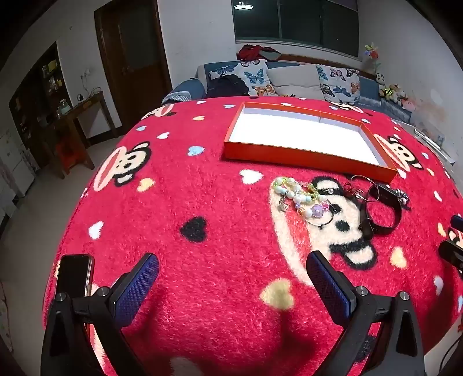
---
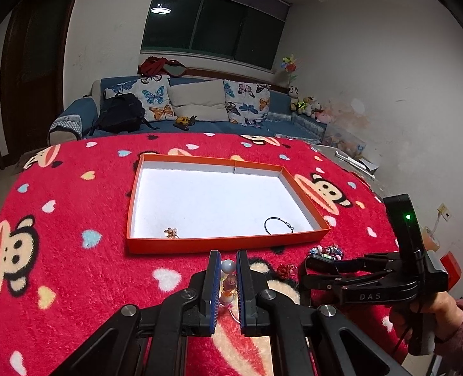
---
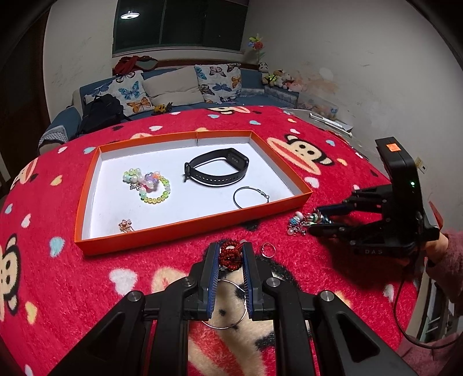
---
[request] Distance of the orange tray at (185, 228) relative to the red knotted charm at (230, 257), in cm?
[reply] 6.7
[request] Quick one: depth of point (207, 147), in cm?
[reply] 31.8
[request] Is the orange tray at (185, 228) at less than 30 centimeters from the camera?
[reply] Yes
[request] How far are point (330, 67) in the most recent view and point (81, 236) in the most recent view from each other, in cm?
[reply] 241.4
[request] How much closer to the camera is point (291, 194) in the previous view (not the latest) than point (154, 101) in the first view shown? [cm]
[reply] 145.6
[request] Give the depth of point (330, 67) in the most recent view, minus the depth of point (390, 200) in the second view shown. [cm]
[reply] 124.7
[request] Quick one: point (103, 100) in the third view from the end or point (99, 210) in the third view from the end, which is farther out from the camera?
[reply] point (103, 100) in the third view from the end
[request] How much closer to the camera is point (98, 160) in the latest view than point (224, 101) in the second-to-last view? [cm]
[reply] 162.2
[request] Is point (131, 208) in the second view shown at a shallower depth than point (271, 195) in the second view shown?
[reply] Yes
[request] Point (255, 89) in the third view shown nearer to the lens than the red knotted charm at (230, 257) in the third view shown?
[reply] No
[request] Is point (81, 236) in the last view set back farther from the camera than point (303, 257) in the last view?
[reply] No
